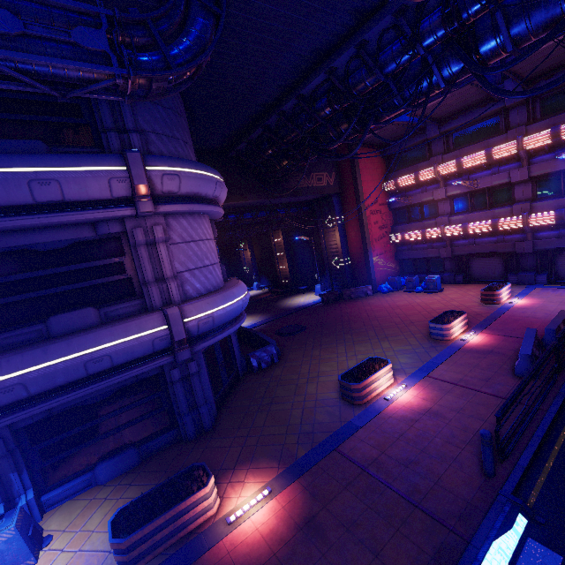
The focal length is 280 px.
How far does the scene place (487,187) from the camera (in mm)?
19922

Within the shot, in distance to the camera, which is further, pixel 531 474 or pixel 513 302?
pixel 513 302

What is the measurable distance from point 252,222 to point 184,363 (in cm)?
1700

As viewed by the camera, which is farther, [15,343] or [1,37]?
[15,343]

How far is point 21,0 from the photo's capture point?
5.09 meters

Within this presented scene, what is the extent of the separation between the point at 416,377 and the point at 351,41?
12.5 m

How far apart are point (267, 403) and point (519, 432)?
7777mm

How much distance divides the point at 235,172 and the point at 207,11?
41.4 ft

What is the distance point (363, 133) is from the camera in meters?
12.6

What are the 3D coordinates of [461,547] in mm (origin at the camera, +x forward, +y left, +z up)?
(5195, -3288, -4879)

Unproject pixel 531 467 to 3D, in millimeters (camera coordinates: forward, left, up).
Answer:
(6652, -5873, -4355)

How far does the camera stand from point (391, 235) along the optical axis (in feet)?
85.6

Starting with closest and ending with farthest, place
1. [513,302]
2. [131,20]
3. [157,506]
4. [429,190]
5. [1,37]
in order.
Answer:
[1,37] → [131,20] → [157,506] → [513,302] → [429,190]

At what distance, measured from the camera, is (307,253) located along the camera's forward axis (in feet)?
101

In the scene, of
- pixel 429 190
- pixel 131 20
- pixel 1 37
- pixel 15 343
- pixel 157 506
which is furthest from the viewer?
pixel 429 190

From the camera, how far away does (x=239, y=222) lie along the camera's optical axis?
23.5 m

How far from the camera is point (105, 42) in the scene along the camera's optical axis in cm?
561

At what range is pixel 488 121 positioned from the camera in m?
19.4

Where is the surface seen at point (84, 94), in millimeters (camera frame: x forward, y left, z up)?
(6203, 4352, 4119)

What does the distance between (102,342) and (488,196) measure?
2453 cm

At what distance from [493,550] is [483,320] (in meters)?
12.3

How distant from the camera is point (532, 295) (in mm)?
17125

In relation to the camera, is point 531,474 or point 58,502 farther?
point 58,502
